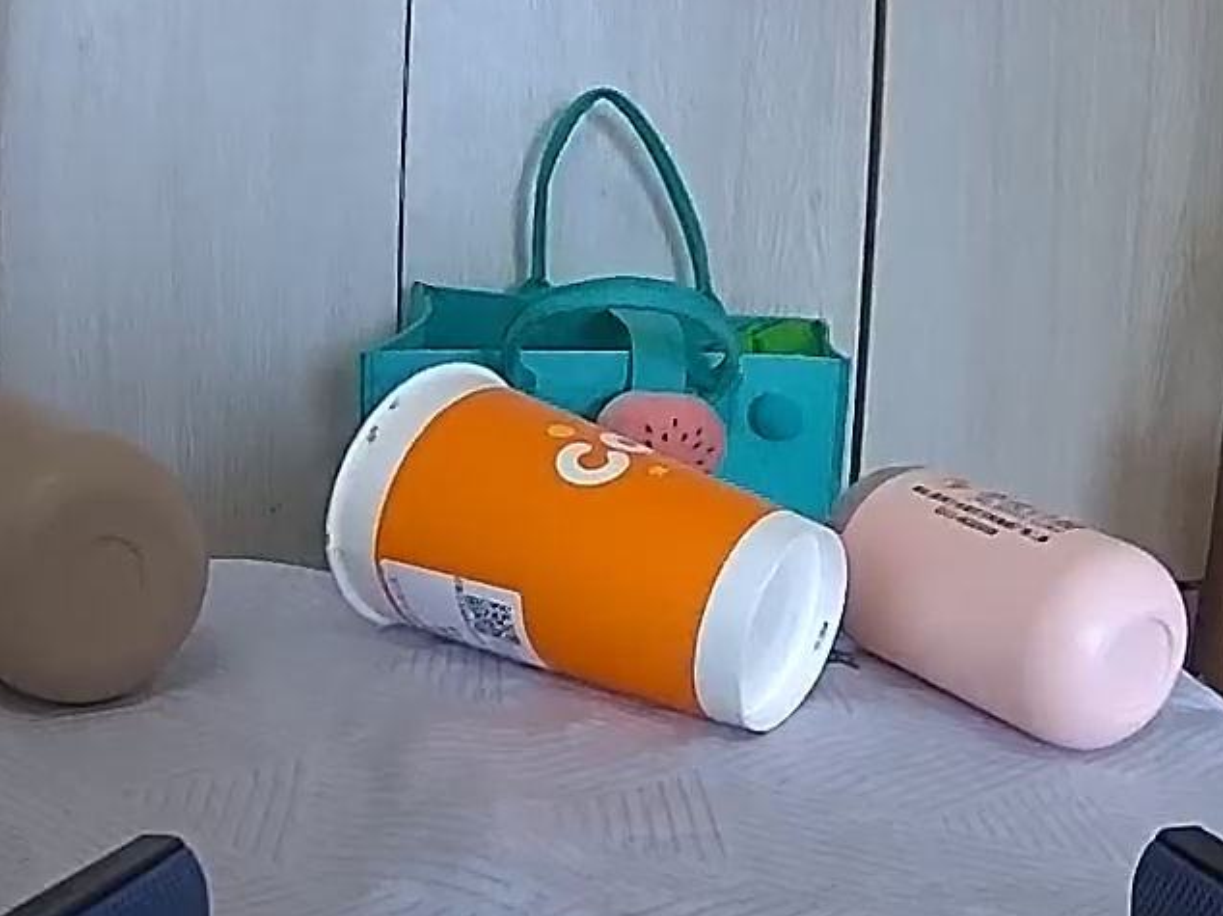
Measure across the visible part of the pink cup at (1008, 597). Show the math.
Actual size ≈ 5.7 cm
Edges: (963, 700), (1046, 511)
Size in the image = √((1046 - 963)² + (700 - 511)²) = 206 px
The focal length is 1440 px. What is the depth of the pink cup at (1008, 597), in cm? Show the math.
Distance from the camera = focal length × actual size / size in the image = 1440 × 5.7 / 206 = 39.8 cm
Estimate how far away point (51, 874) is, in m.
0.274
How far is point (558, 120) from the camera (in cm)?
97.6
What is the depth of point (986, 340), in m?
1.094
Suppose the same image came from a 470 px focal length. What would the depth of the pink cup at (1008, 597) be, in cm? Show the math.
Distance from the camera = focal length × actual size / size in the image = 470 × 5.7 / 206 = 13.0 cm
